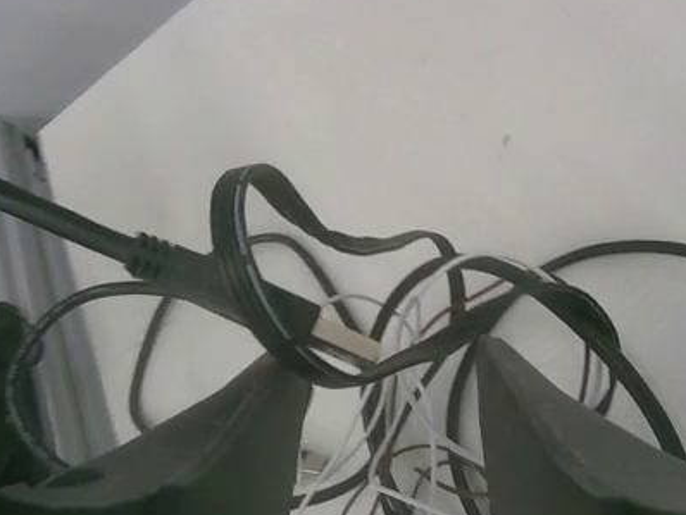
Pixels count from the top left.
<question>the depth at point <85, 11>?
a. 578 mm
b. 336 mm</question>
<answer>a. 578 mm</answer>
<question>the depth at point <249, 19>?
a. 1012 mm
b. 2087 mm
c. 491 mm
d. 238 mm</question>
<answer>c. 491 mm</answer>
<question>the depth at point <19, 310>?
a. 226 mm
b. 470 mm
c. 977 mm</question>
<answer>b. 470 mm</answer>
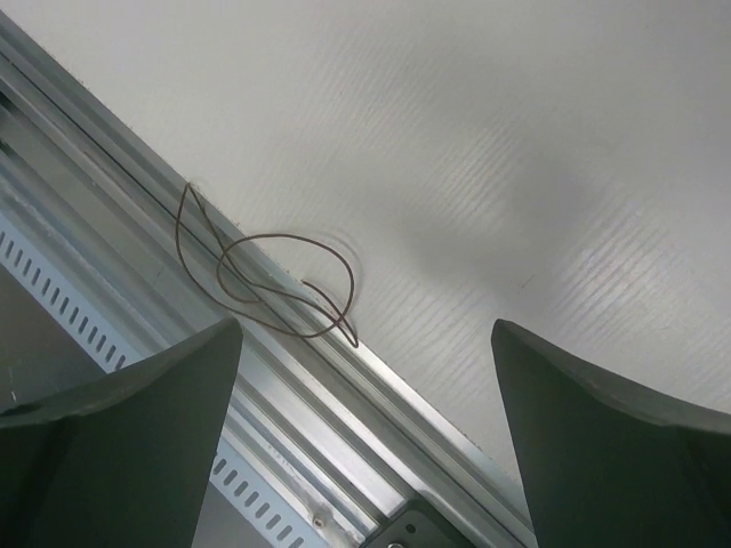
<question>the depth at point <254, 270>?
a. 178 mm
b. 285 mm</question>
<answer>b. 285 mm</answer>
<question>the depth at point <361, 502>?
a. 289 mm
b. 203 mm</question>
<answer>a. 289 mm</answer>
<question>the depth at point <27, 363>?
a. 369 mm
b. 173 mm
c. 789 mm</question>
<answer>a. 369 mm</answer>
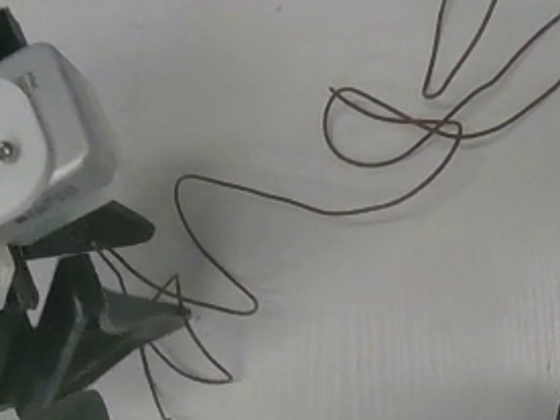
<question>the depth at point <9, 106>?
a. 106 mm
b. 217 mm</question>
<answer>b. 217 mm</answer>
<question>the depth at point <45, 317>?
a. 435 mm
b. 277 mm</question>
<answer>b. 277 mm</answer>
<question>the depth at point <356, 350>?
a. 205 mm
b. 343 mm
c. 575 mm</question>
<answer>b. 343 mm</answer>
